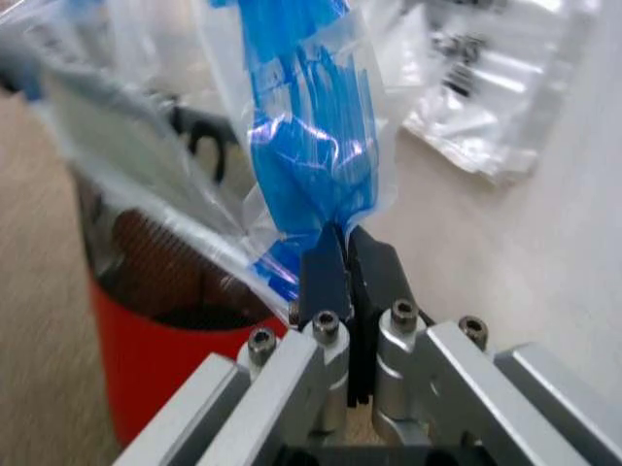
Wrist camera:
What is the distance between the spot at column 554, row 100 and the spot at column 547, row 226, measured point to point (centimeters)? roughly 9.8 centimeters
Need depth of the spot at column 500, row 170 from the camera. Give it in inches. roughly 12.1 inches
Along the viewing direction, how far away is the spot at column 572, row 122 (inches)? roughly 12.0 inches
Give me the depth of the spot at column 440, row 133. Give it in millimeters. roughly 352 millimeters
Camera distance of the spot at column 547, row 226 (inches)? roughly 13.1 inches
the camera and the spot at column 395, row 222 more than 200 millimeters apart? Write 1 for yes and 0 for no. 1
